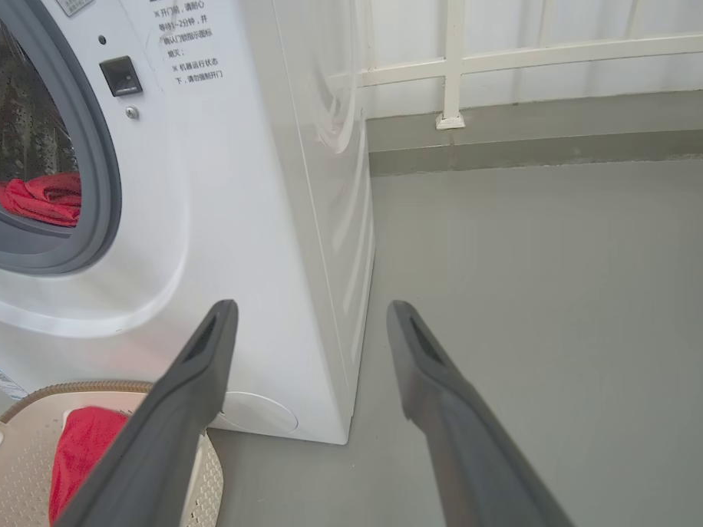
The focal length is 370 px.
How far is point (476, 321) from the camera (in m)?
0.567
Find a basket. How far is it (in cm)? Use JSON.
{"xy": [4, 495], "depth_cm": 42.6}
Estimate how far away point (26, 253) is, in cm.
37.4
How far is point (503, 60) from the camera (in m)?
0.839
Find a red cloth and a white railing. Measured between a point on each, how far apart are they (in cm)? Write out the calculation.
Red cloth: at (42, 199), depth ≈ 40.1 cm
White railing: at (458, 64), depth ≈ 84.0 cm
Difference in the image plane ≈ 74.5 cm
Depth difference = 84.0 - 40.1 = 43.9 cm
Total distance = √(difference in the image plane² + depth difference²) = √(74.5² + 43.9²) = 86.5 cm
